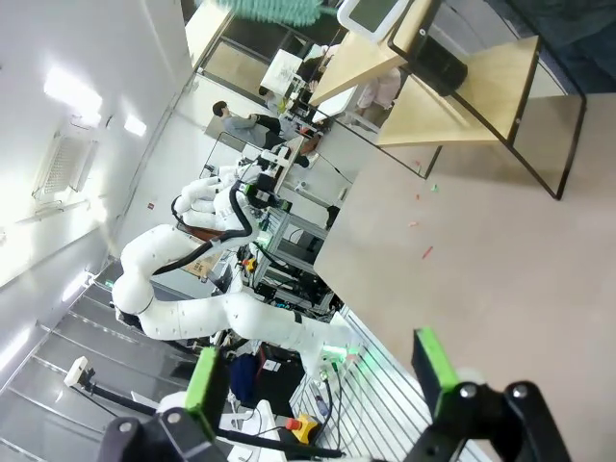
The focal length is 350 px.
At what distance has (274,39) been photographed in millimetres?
5398

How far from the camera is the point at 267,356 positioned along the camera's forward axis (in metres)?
2.264

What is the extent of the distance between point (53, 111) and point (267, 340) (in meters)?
2.319

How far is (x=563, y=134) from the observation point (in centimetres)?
46.3

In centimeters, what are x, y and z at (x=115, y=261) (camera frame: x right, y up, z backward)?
(-323.7, -39.1, -516.9)

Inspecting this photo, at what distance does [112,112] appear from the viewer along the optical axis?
3.026 meters

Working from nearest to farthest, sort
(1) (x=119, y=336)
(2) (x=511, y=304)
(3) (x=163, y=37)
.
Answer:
(2) (x=511, y=304), (3) (x=163, y=37), (1) (x=119, y=336)

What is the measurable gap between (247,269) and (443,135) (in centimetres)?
213.4

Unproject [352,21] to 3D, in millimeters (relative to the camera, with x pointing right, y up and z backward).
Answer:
(55, 273, -378)

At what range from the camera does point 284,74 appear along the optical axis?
15.217 feet

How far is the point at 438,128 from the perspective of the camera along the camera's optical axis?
1.784 feet

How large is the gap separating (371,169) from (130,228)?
5105 millimetres

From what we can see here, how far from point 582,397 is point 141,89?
442.8cm

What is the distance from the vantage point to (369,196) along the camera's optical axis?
3.436ft

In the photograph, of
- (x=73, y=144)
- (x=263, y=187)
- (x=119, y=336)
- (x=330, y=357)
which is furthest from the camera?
(x=119, y=336)

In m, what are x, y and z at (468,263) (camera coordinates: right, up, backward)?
(0.286, -0.046, -0.580)

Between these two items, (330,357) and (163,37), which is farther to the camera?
(163,37)

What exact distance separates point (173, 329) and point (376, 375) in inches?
22.36

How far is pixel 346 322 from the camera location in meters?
1.114

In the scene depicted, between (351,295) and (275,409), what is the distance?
6.000ft

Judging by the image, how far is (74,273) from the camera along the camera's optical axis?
3873 mm

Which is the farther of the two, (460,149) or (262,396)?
(262,396)
